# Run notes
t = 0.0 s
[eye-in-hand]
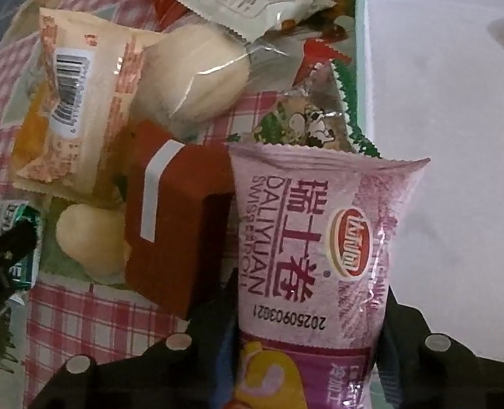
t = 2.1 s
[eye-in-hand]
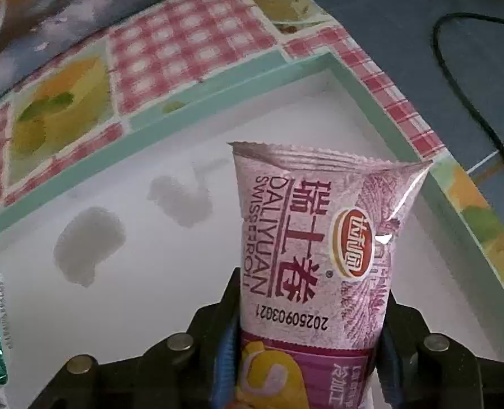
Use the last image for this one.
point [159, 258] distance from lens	7.0in.
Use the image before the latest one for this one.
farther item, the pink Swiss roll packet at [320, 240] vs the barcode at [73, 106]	The barcode.
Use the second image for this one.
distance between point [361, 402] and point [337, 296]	1.3in.
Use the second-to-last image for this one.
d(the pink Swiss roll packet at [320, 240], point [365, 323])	1.0in.
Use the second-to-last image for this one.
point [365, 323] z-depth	3.2in.
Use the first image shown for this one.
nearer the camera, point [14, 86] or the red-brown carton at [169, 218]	The red-brown carton at [169, 218].
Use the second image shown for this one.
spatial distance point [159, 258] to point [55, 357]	3.7in.
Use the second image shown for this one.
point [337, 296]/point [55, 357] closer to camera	Point [337, 296].
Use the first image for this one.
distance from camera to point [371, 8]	7.4in.
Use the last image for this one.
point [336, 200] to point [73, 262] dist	6.6in.
